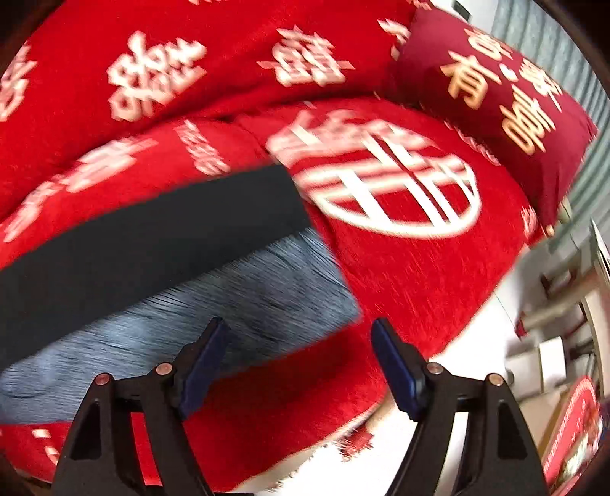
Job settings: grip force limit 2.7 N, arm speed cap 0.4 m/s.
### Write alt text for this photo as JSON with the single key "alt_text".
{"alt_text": "A robot gripper over a red sofa covering with white Chinese characters, with a folded black and blue-grey cloth lying on it and a maroon cushion at the top right."}

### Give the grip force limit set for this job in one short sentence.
The grip force limit is 2.7 N.

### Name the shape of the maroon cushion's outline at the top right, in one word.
Square

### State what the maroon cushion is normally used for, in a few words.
Resting or leaning on comfortably

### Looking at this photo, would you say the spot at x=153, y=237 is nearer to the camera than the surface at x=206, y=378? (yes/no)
No

